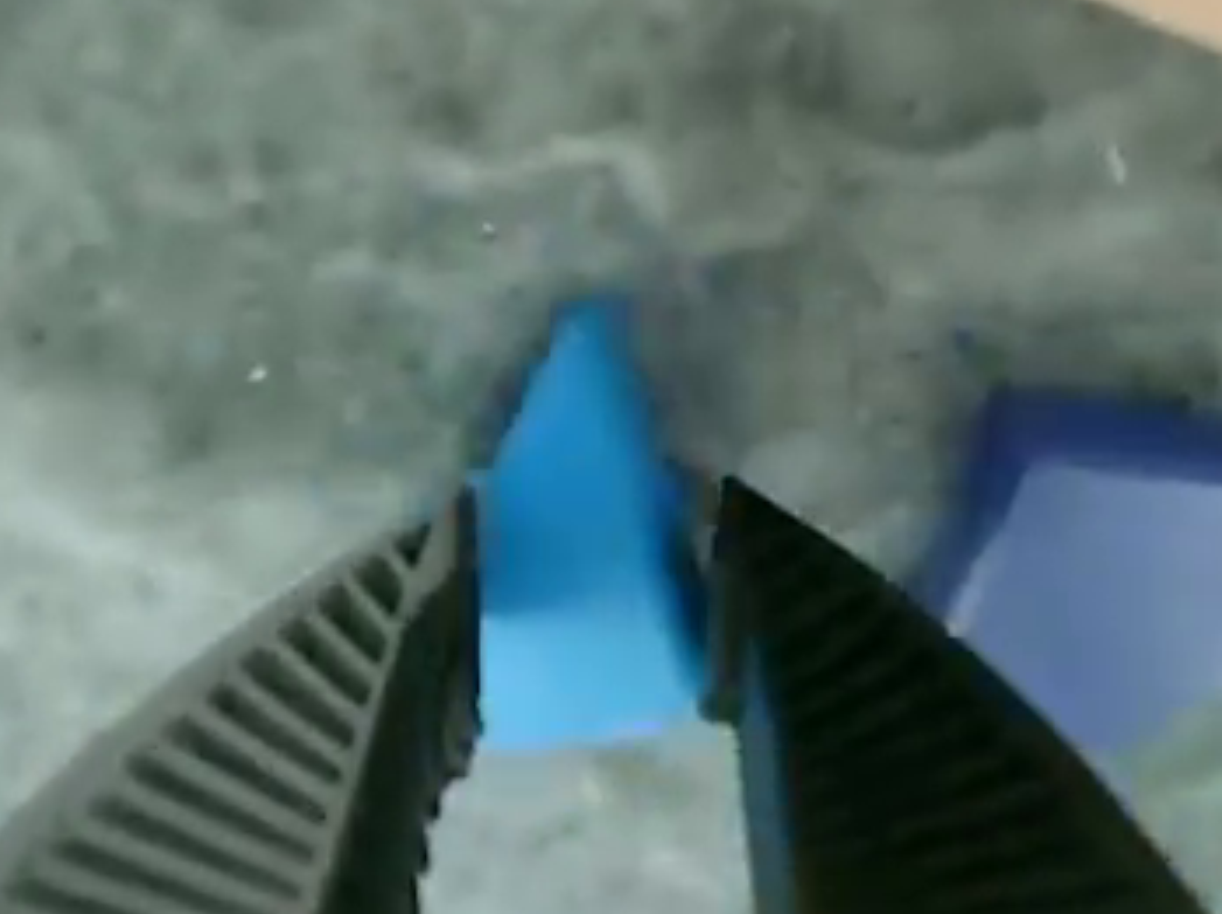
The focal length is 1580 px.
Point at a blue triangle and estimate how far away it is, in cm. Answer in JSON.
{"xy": [586, 600], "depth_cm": 12.1}
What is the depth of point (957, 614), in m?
0.130
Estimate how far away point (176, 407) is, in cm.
12.1
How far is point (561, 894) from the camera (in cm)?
15.2
